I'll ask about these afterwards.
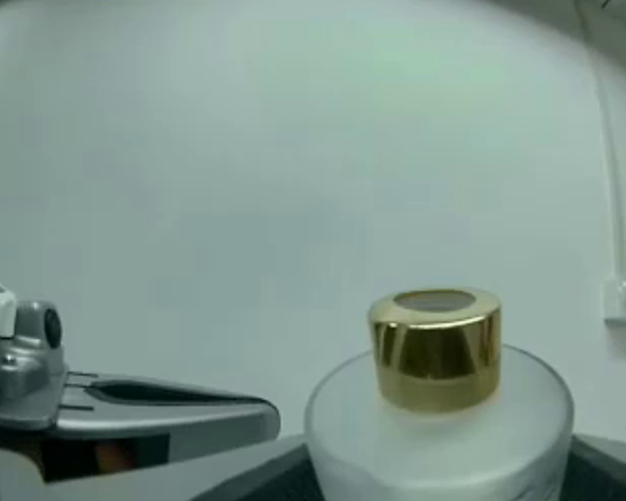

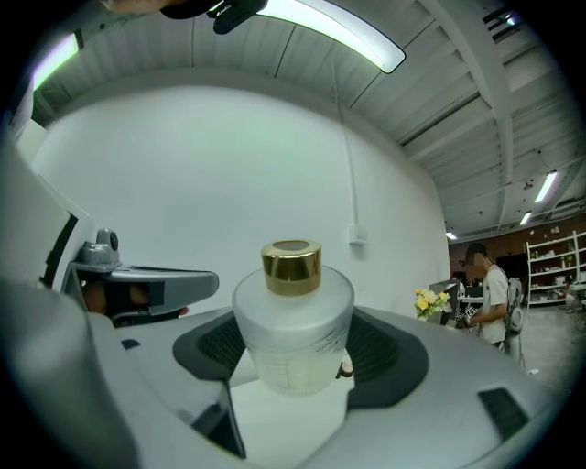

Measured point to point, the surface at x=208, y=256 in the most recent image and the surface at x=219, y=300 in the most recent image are 6 inches apart.
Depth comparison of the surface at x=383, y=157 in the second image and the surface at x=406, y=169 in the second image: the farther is the surface at x=406, y=169 in the second image.
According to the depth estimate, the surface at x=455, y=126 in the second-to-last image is 21 inches from the camera.
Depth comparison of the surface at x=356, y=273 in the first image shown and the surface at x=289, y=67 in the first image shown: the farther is the surface at x=289, y=67 in the first image shown.
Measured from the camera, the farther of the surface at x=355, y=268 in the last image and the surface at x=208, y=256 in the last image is the surface at x=355, y=268 in the last image.
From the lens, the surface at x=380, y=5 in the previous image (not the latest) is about 26 inches away.
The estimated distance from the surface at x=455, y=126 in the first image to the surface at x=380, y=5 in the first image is 16 inches.
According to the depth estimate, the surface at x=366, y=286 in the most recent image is 25 inches from the camera.
